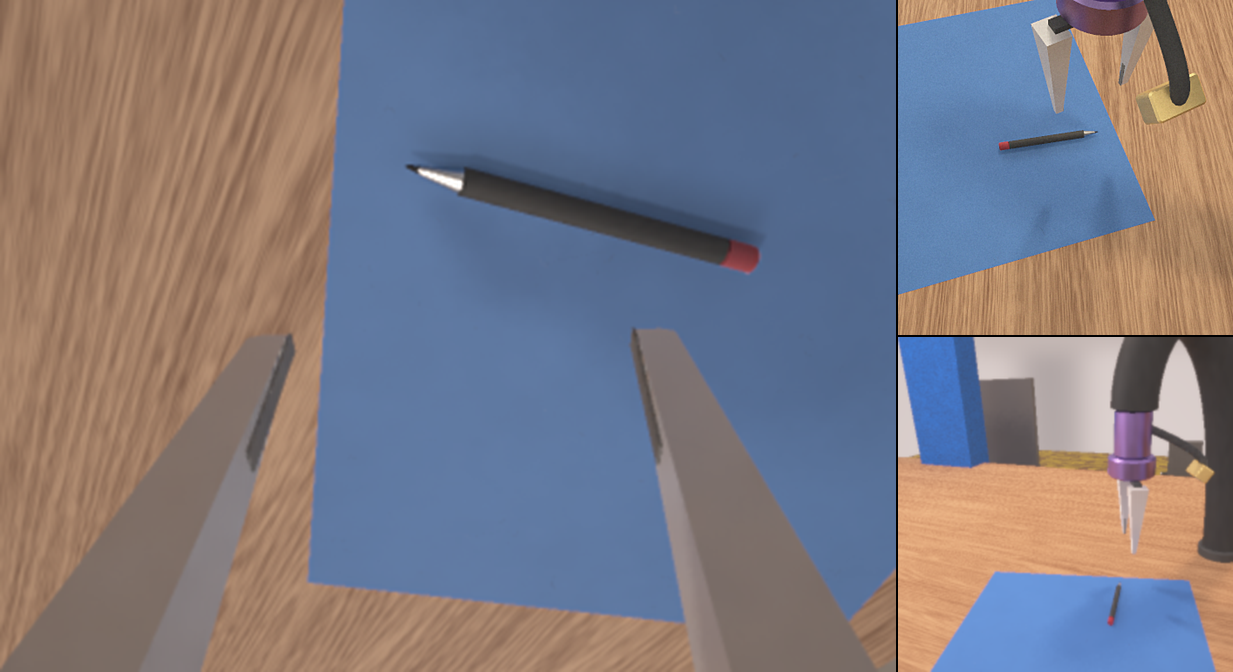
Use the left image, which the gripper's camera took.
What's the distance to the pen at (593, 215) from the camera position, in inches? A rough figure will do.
~9 in.
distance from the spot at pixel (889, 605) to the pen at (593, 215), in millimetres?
~313 mm.
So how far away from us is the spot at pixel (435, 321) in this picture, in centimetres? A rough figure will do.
~28 cm.
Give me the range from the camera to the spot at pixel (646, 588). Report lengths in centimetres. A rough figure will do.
~40 cm.
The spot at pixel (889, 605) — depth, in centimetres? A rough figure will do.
~40 cm.
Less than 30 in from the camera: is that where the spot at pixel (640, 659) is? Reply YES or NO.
YES.
